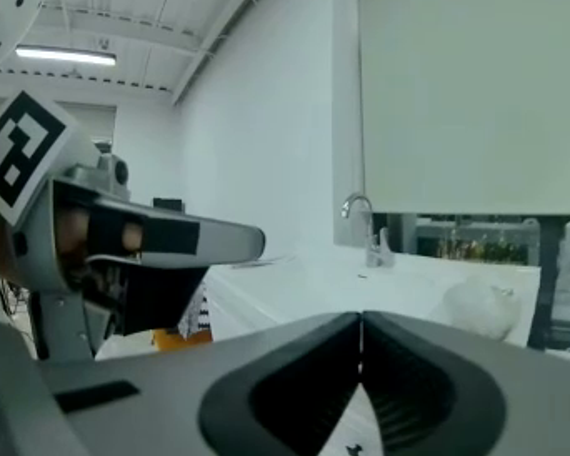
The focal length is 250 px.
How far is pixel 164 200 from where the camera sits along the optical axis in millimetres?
3522

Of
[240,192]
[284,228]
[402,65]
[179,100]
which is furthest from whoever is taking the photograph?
[179,100]

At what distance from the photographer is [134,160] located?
3.994 metres

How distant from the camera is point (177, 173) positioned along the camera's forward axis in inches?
163.33

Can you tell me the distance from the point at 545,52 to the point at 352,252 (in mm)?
1002

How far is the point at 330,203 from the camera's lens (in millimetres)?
1060

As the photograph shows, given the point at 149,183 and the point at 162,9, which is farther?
the point at 149,183

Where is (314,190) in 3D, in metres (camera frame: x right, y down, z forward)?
(0.131, -0.172, 1.147)

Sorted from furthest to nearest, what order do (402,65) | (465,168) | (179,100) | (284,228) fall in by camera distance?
(179,100)
(284,228)
(402,65)
(465,168)

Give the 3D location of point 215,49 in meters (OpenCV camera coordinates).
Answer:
(-0.909, -1.974, 2.488)

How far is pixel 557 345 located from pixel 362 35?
163.5 centimetres

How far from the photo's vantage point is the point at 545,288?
1.755 feet

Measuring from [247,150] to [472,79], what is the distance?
1453 millimetres

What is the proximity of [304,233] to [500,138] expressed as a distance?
0.948m

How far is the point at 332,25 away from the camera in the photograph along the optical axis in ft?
3.095

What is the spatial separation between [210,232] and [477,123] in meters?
0.895

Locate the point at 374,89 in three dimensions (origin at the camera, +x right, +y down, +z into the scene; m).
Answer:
(0.386, -0.643, 0.981)

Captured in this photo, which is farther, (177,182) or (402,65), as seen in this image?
(177,182)

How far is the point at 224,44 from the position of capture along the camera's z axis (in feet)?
7.385

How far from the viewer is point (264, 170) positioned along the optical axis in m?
1.543

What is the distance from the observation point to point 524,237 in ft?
2.929

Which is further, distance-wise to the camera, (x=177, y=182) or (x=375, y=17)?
(x=177, y=182)

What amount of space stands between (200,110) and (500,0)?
3064 millimetres
